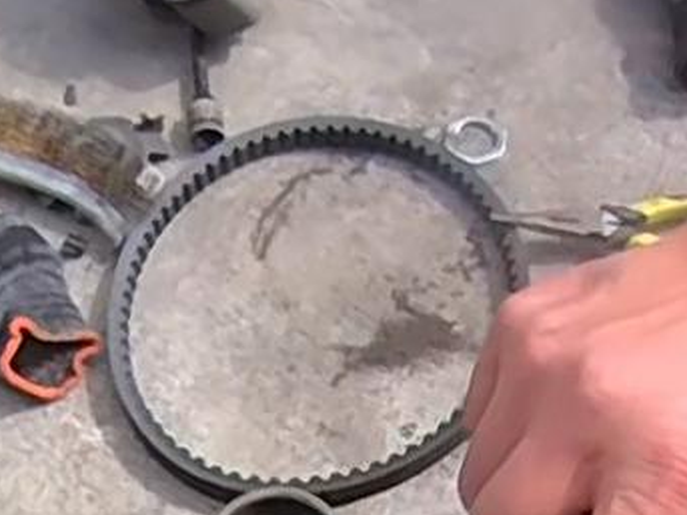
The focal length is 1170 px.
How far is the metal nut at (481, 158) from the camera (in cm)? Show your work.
Endpoints: (441, 140), (508, 140)
Real span ≈ 4.2 cm
Span in the image = 508 − 441 = 67 px
Depth = focal length × real span ÷ span in the image = 1170 × 4.2 ÷ 67 = 73.3 cm
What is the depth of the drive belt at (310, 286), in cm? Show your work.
Endpoints: (102, 283), (524, 283)
Real span ≈ 23.7 cm
Span in the image = 524 − 102 = 422 px
Depth = focal length × real span ÷ span in the image = 1170 × 23.7 ÷ 422 = 65.7 cm
